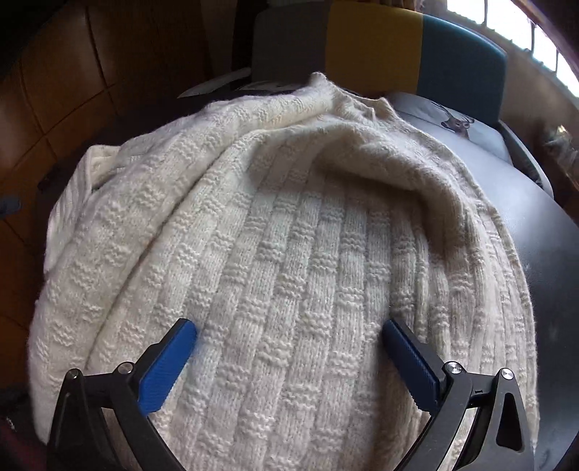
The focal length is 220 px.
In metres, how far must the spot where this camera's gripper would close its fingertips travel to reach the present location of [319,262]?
0.035

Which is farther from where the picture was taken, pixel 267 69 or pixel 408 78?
pixel 267 69

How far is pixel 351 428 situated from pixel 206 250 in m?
0.128

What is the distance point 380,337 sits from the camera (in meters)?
0.107

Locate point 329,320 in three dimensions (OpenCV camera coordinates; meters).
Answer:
(0.022, 0.036, 0.113)

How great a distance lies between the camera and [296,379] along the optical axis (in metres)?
0.097

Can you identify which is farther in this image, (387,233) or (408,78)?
(408,78)

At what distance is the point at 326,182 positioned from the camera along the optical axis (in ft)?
0.524

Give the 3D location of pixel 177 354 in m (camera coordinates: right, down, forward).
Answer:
(-0.051, 0.047, 0.085)

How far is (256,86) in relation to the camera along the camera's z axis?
68.9cm

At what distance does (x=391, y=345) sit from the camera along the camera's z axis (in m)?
0.098

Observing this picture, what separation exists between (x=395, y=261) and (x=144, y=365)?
5.59 inches

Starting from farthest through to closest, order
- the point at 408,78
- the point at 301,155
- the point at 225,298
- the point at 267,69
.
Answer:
the point at 267,69
the point at 408,78
the point at 301,155
the point at 225,298

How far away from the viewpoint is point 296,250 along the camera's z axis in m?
0.133

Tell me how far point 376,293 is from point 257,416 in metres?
0.093

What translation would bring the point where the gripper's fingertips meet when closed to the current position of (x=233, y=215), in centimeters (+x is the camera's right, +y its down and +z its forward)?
(-3.8, -6.0, 1.3)

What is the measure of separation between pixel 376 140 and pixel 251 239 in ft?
0.372

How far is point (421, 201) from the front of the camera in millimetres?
138

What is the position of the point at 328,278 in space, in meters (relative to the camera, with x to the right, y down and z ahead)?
(0.022, 0.015, 0.125)

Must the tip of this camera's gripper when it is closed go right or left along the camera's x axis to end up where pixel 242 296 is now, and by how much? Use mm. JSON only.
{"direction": "left", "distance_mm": 26}

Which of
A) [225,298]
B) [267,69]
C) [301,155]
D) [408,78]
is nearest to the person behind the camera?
[225,298]

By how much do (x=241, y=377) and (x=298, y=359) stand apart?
30 millimetres

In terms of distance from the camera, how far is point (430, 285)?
0.365 feet

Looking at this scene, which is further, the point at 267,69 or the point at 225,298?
the point at 267,69

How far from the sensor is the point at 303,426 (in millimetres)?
83

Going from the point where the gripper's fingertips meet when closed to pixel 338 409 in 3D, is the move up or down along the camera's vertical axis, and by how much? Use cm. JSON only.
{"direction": "down", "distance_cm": 4.2}
